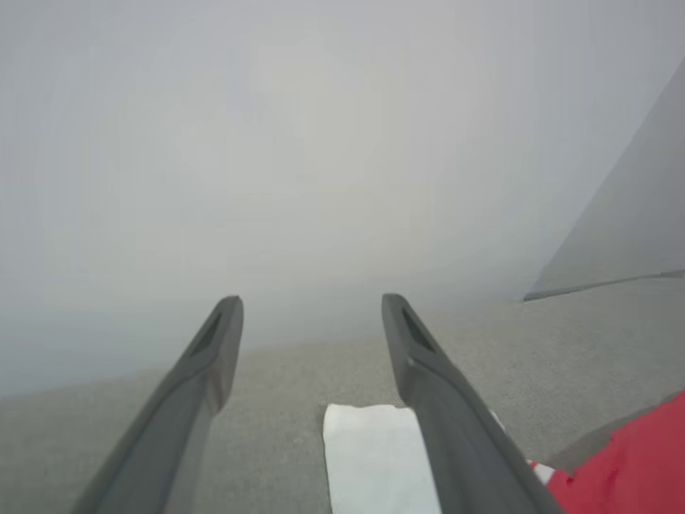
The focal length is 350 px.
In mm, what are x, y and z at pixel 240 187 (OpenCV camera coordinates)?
(-111, -76, 368)

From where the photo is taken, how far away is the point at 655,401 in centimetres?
34.9

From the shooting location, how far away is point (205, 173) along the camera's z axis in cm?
34.6

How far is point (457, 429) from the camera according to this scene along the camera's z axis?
0.066 metres

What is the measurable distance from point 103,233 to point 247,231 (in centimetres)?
15.3

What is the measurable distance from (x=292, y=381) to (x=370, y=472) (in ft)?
0.300

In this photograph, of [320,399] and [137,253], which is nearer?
[320,399]

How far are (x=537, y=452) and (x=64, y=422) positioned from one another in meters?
0.352

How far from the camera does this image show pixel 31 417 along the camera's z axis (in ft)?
0.751

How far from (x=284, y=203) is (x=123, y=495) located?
0.360 m

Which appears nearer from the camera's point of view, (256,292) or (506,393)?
(506,393)

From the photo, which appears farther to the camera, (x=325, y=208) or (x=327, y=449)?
(x=325, y=208)

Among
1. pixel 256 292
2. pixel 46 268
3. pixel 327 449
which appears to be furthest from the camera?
pixel 256 292

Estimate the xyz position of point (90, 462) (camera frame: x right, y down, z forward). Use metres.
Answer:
(-0.165, 0.135, 0.215)

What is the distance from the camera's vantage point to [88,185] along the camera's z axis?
314 mm

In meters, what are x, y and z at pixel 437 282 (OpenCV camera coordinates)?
(0.147, 0.038, 0.560)

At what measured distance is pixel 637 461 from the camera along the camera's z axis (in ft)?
0.937

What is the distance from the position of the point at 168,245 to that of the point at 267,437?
0.801ft

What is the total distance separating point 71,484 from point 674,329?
663 mm

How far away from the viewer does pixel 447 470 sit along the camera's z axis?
2.55 inches

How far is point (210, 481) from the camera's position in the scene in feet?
0.719

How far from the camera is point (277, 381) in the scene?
0.961 ft

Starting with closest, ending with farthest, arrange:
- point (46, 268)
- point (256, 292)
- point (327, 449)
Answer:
1. point (327, 449)
2. point (46, 268)
3. point (256, 292)
